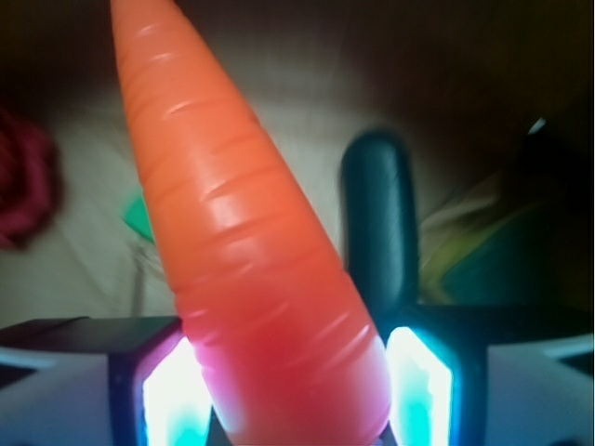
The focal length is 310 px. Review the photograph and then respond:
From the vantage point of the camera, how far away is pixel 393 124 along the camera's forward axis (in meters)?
0.13

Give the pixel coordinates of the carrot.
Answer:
(242, 260)

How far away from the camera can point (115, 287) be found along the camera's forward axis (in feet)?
0.40

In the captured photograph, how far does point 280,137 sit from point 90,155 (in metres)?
0.08

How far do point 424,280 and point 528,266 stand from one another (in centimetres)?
3.6

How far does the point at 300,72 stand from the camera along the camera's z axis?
4.96 inches

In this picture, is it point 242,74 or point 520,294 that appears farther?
point 242,74

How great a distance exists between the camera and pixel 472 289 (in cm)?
10.1

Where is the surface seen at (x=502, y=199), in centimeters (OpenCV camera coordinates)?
(8.6, -1.1, 11.6)

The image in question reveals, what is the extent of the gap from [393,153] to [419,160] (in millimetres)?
21

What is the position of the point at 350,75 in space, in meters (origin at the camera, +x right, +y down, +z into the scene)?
(0.028, -0.063, 0.125)

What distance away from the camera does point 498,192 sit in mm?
118

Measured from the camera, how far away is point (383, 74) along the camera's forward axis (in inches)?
4.90

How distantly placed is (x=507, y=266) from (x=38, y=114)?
19.8 centimetres

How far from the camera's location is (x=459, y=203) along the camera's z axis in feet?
0.40

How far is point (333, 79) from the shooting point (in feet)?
0.41
